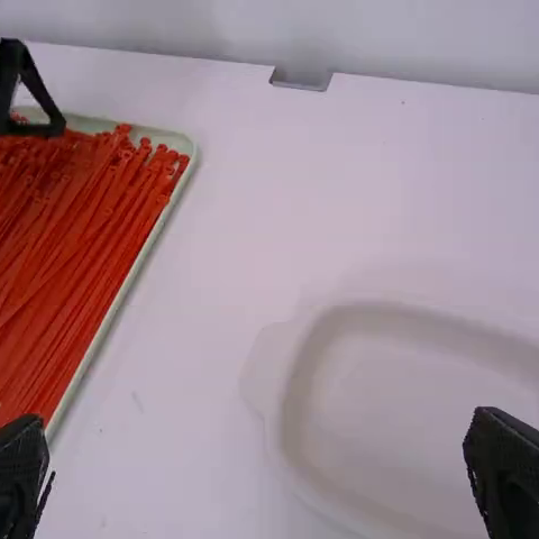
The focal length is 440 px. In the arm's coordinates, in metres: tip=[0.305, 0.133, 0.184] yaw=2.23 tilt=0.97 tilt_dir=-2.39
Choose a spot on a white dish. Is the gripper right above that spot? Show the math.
White dish: pixel (423, 404)
Where the gripper would land: (306, 489)
Error right in the image ≈ 0.080 m
Error up in the image ≈ 0.053 m
Image right, in the arm's axes = (cos(yaw), sin(yaw)) = (cos(2.23), sin(2.23)) = (-0.612, 0.790)
Image up, in the arm's axes = (-sin(yaw), cos(yaw)) = (-0.790, -0.612)
Move = error right * image right + error up * image up = 0.080 * (-0.612, 0.790) + 0.053 * (-0.790, -0.612) = (-0.091, 0.031) m
Goal = tip + move = (0.305, 0.133) + (-0.091, 0.031) = (0.214, 0.164) m
Distance to move = sqrt((-0.091)^2 + 0.031^2) = 0.096 m
Lined up (within 0.02 m)? 0.096 >= 0.02, so no
